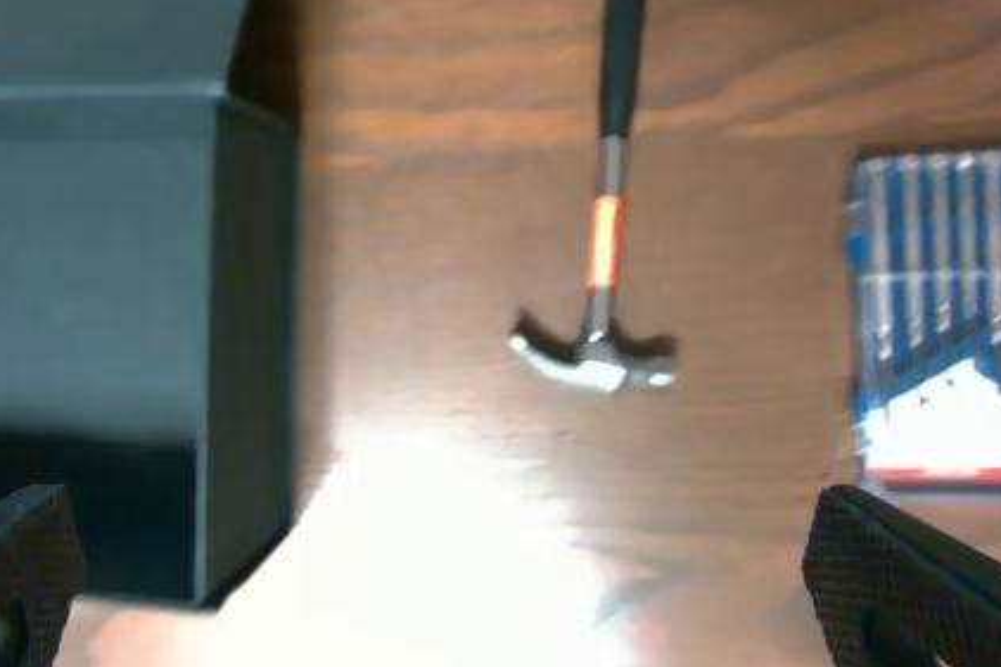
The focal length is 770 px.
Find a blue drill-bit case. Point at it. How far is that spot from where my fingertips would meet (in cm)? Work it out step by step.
Where the fingertips would meet: pixel (434, 547), depth ≈ 9.5 cm
Blue drill-bit case: pixel (968, 411), depth ≈ 29.3 cm
Forward = object depth - fingertip depth = 29.3 - 9.5 = 19.8 cm
Right of the fingertips ≈ 20.4 cm
Down from the fingertips ≈ 2.2 cm
Total distance = √(forward² + right² + down²) = √(19.8² + 20.4² + 2.2²) = 28.5 cm
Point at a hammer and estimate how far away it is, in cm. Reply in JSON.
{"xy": [603, 361], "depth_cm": 31.8}
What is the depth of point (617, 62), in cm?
31.6
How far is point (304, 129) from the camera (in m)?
0.342
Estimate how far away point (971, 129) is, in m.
0.297
